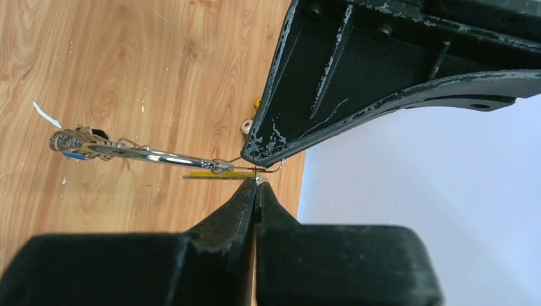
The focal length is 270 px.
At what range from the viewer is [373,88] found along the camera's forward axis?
0.375 feet

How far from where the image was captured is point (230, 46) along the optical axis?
49.4cm

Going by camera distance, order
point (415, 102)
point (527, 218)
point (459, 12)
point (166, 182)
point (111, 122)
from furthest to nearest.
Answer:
point (527, 218)
point (166, 182)
point (111, 122)
point (415, 102)
point (459, 12)

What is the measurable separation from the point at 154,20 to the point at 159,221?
0.927ft

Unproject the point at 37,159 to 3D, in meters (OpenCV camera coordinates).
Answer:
(-0.235, 0.008, 0.276)

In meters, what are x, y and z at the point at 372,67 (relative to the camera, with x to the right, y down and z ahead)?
(0.044, -0.035, 0.114)

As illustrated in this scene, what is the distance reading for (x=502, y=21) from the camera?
87mm

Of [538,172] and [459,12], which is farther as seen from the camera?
[538,172]

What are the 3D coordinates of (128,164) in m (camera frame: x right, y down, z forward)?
(-0.181, 0.017, 0.355)

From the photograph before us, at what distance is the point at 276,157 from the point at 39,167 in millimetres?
281

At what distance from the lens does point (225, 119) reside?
0.50 meters

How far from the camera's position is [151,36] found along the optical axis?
36.8 centimetres

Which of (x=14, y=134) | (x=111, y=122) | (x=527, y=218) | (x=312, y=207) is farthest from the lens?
(x=312, y=207)

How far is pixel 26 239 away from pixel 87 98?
0.521 feet

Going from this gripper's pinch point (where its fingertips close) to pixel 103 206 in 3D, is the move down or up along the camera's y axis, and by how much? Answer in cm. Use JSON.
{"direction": "down", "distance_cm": 4.9}

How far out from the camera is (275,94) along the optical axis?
126 millimetres

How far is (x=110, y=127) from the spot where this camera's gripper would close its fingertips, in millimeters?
266

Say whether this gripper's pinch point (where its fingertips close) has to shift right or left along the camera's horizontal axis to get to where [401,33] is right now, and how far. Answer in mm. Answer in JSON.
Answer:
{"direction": "right", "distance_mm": 58}

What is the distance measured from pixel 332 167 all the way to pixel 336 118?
25.28 inches

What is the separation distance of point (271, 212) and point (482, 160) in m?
0.65

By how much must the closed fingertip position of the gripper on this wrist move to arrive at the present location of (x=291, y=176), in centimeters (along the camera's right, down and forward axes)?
(6.7, 4.8, 56.3)

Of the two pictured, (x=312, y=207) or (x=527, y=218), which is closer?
(x=527, y=218)

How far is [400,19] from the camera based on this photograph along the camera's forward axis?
0.10 metres

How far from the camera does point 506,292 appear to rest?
523 mm

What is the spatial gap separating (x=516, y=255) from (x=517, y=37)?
2.076 feet

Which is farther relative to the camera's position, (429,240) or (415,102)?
(429,240)

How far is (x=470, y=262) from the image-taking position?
1.822 ft
